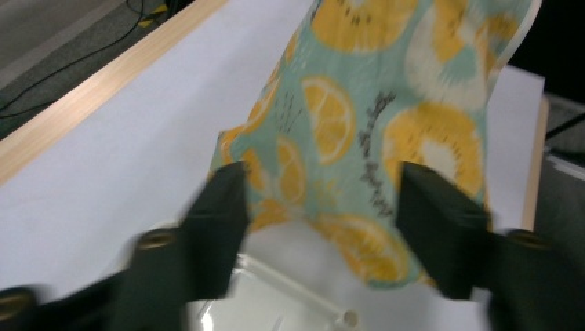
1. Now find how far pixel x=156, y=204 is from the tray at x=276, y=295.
153 millimeters
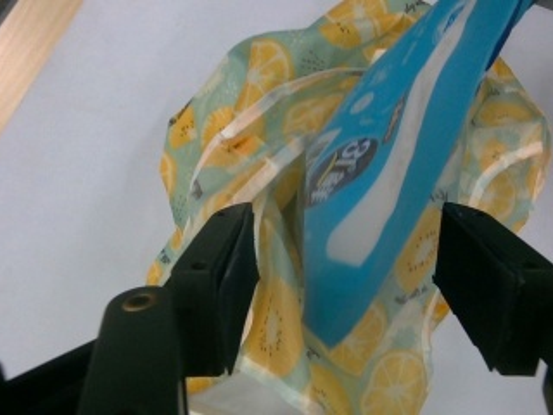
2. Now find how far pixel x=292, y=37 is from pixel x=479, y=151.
154 millimeters
